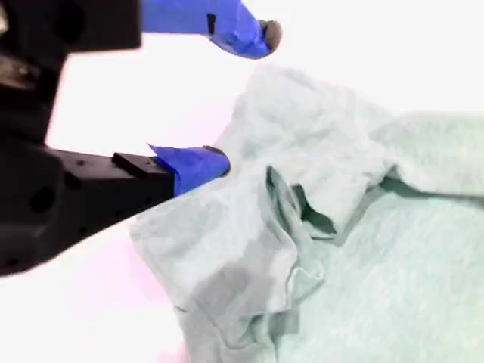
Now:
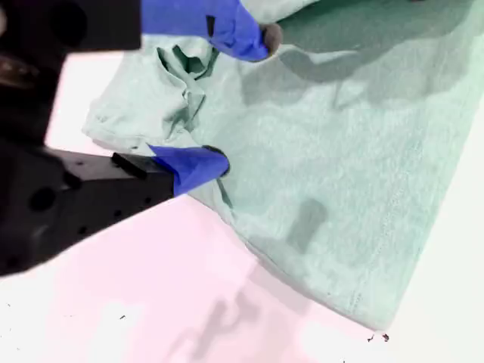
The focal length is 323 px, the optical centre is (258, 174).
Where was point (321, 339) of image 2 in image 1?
out of view
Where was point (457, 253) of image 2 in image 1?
out of view
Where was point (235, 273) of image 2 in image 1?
out of view
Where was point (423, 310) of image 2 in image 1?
out of view
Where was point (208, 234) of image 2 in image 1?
out of view
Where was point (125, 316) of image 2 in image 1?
out of view
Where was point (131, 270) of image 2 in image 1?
out of view
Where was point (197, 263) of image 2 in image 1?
out of view
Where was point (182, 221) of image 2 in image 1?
out of view
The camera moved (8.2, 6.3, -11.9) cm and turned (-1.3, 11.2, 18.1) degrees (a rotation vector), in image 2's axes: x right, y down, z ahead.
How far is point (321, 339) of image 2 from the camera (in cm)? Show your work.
Match in image 1: out of view, so can't triangulate
Depth ≈ 16.0 cm
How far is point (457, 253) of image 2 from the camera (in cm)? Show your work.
Match in image 1: out of view, so can't triangulate
Depth ≈ 13.6 cm
